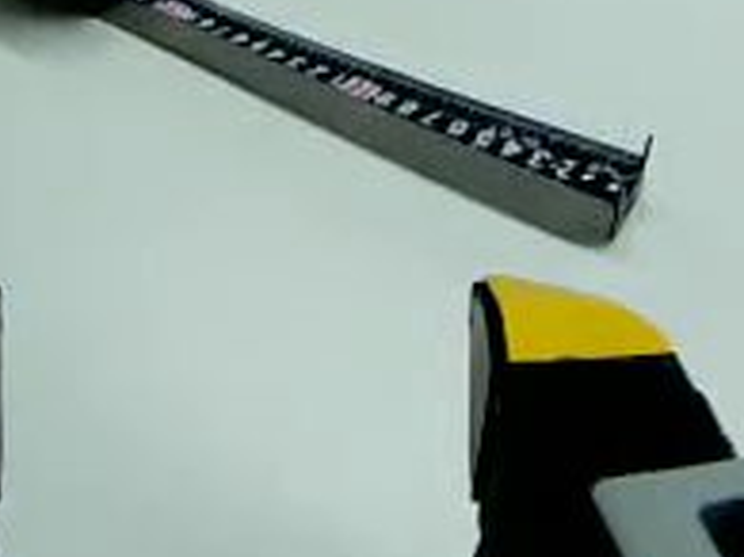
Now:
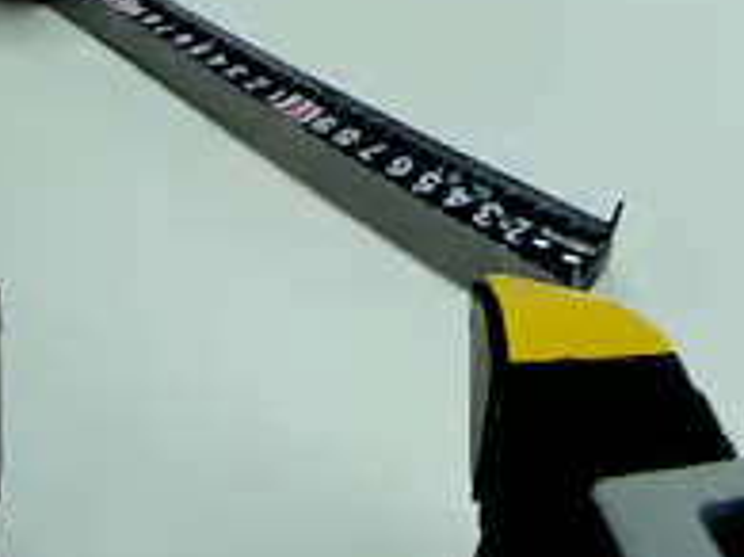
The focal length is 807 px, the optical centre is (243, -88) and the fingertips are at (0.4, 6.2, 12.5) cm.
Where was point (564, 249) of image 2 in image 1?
[607, 179]
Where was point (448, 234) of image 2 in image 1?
[508, 178]
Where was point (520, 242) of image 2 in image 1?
[570, 177]
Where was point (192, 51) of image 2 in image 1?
[252, 48]
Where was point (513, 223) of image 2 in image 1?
[561, 163]
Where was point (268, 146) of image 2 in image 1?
[343, 126]
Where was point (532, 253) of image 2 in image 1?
[581, 185]
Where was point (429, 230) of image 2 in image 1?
[491, 177]
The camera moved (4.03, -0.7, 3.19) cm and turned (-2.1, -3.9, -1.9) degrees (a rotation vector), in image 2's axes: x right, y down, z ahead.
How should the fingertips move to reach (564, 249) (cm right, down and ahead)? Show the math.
Same point in image 1: (607, 179)
Lens distortion: too large to triangulate
Depth by eye ~ 17.0 cm
Right of the camera ~ 7.7 cm
Down from the camera ~ 8.0 cm
From the fingertips = (right, down, depth) - fingertips = (7.7, 8.0, 17.0) - (0.4, 6.2, 12.5) = (7.3, 1.8, 4.5) cm
Is that point where the fingertips would close? no
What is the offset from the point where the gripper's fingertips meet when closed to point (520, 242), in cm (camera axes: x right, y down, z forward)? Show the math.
Same point in image 1: (570, 177)
Lens distortion: too large to triangulate
Depth by eye ~ 17.6 cm
Right of the camera ~ 6.7 cm
Down from the camera ~ 8.0 cm
From the fingertips = (right, down, depth) - fingertips = (6.7, 8.0, 17.6) - (0.4, 6.2, 12.5) = (6.3, 1.8, 5.1) cm
Is that point where the fingertips would close? no
